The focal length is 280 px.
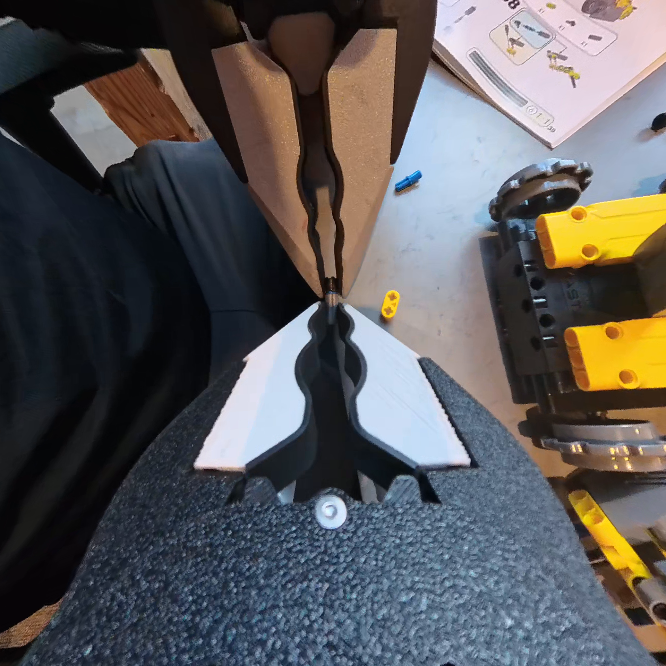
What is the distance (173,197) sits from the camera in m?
0.311

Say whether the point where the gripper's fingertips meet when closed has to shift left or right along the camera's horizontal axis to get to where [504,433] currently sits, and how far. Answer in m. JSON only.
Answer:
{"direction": "right", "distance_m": 0.044}

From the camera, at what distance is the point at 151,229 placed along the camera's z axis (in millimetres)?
269

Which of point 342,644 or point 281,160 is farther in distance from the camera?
point 281,160

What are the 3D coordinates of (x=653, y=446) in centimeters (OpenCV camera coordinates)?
(10.4, 3.7, 9.1)

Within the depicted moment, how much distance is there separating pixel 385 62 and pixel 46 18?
28.3 centimetres

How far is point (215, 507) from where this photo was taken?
0.056 meters

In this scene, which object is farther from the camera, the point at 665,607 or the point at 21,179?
the point at 21,179

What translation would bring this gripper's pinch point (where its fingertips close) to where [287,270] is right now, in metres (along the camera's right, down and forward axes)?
(-0.056, -0.064, 0.196)

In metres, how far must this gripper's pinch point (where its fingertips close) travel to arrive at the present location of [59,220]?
0.186

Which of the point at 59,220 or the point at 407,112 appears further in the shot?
the point at 59,220

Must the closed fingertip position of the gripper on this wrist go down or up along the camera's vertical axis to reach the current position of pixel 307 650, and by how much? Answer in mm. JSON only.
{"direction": "down", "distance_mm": 56}

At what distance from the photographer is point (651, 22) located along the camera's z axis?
163mm

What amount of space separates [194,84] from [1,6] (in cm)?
23.9

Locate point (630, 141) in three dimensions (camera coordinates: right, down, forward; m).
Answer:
(0.166, -0.107, 0.156)

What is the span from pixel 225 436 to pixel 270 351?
0.036m

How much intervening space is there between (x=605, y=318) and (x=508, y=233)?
52mm

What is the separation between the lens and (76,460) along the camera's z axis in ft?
0.529

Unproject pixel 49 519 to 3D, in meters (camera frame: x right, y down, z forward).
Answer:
(-0.161, 0.105, 0.158)

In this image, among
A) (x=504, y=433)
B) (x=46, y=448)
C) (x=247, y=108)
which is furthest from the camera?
(x=46, y=448)

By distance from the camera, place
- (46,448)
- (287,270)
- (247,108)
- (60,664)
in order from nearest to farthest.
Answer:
1. (60,664)
2. (247,108)
3. (46,448)
4. (287,270)

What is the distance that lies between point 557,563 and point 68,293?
238mm

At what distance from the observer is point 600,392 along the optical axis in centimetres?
11.0

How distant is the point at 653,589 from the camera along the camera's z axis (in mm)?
85

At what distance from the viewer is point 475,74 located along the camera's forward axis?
17.3 cm

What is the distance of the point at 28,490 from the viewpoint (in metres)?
0.146

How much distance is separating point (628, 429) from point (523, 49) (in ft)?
0.732
